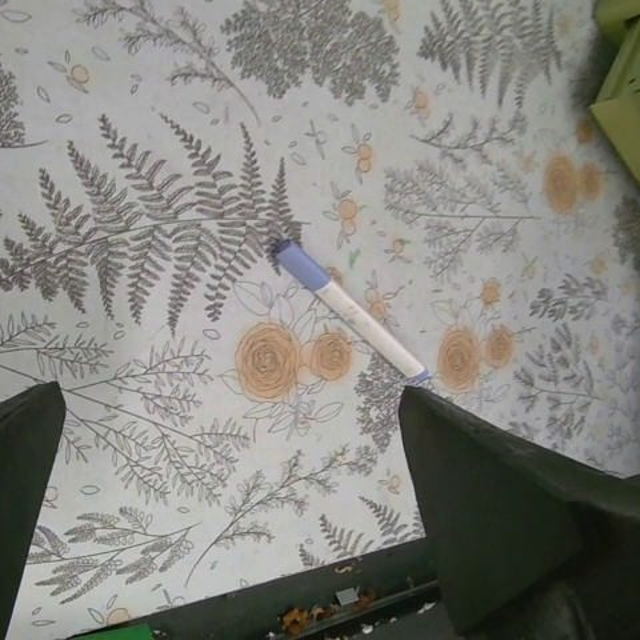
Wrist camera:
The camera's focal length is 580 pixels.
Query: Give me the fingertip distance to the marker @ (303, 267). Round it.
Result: 6 inches.
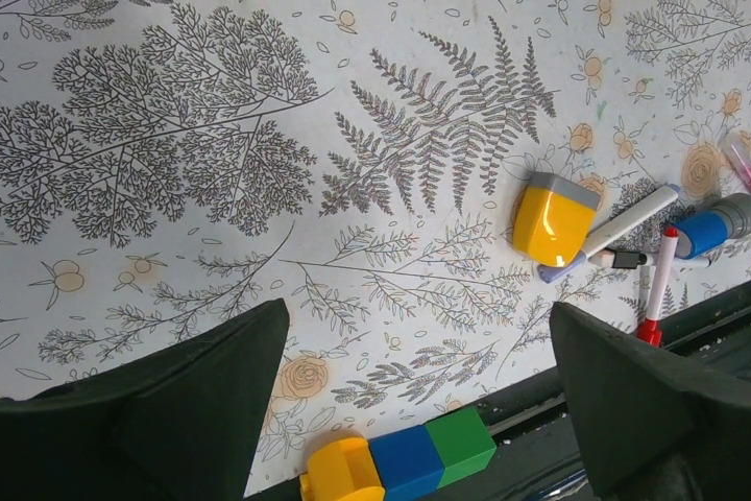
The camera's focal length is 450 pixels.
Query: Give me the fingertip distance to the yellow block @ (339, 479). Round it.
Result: 6 inches.
